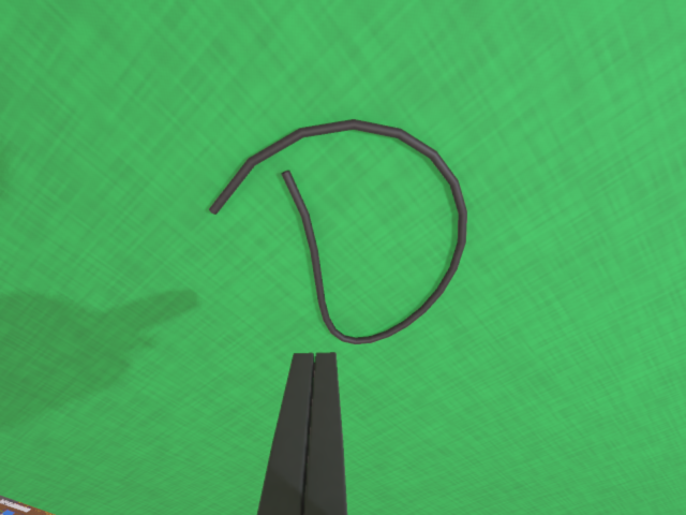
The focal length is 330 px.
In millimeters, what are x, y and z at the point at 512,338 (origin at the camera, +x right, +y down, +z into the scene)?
(117, 56, 228)

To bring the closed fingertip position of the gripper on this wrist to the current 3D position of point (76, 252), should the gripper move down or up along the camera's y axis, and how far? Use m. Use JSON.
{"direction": "up", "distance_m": 0.040}

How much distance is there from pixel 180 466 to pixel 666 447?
1.454 feet

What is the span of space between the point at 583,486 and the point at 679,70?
1.233 ft

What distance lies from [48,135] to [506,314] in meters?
0.27

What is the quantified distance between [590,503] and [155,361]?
45.3 centimetres

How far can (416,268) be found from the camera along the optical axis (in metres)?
0.20

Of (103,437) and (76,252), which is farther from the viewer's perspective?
(103,437)

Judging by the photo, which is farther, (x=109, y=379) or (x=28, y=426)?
(x=28, y=426)

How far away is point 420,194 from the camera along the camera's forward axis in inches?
6.88

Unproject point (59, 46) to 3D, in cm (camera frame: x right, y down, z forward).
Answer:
(-12.0, -8.9, 14.0)

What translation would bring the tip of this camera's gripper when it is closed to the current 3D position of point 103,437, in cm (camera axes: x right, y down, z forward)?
(-19.6, 11.7, 16.6)

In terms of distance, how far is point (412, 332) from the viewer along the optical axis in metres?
0.22

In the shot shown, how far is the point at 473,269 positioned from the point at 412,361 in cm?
8.3

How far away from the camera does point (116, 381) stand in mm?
247

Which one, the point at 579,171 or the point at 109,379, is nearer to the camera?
the point at 579,171

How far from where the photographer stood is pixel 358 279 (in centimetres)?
20.2

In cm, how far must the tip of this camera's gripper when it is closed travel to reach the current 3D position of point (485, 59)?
14.5

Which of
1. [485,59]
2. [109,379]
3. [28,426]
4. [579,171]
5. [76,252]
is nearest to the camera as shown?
[485,59]

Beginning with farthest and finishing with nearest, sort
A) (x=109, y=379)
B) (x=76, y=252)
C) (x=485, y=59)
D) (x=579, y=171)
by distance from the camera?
(x=109, y=379) → (x=76, y=252) → (x=579, y=171) → (x=485, y=59)

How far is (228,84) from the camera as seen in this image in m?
0.15

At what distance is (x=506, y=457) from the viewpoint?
304 millimetres

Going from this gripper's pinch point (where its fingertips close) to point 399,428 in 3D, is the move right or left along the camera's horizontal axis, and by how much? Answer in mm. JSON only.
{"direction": "right", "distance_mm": 57}

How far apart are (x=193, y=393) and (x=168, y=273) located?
0.365 feet

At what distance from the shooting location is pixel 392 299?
0.21 metres

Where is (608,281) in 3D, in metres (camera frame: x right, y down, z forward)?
(0.164, 0.015, 0.204)

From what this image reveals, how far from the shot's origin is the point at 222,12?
0.14 metres
